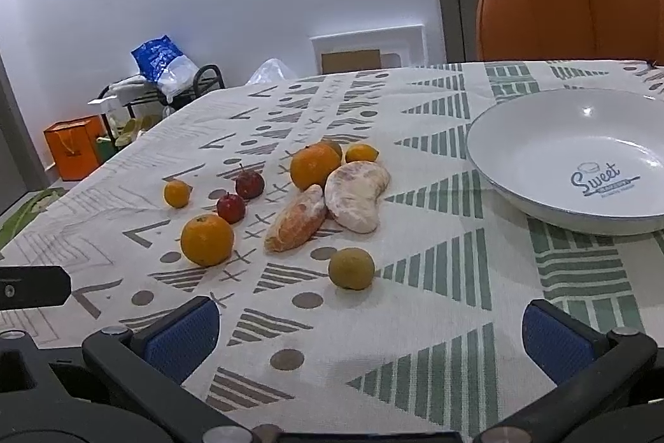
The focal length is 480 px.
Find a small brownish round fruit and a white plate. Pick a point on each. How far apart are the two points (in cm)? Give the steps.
Small brownish round fruit: at (353, 268), depth ≈ 28.4 cm
White plate: at (603, 162), depth ≈ 35.8 cm
Offset across the image ≈ 21.5 cm
Depth offset = 35.8 − 28.4 = 7.4 cm
Straight-line distance = √(offset across the image² + depth offset²) = √(21.5² + 7.4²) = 22.7 cm
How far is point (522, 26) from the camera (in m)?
0.782
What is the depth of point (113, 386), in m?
0.069
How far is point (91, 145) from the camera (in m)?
2.265
